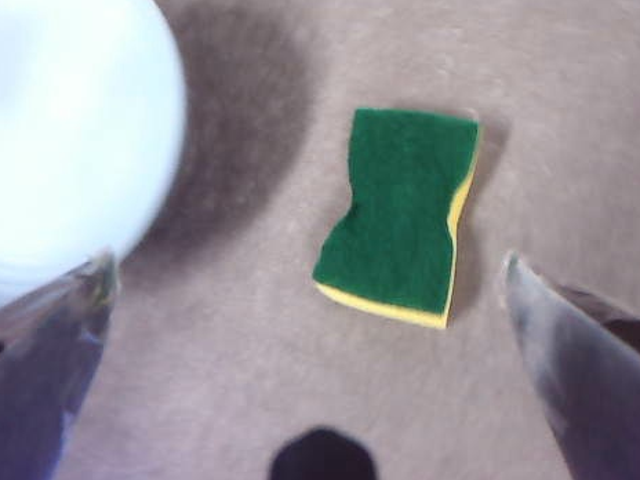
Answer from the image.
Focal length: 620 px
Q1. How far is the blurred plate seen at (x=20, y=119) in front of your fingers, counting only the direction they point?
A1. 23.1 cm

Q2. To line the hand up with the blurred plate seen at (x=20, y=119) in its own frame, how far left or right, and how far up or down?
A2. left: 17.0 cm, then down: 4.3 cm

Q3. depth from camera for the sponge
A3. 30.5 cm

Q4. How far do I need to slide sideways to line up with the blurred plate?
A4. left: 17.0 cm

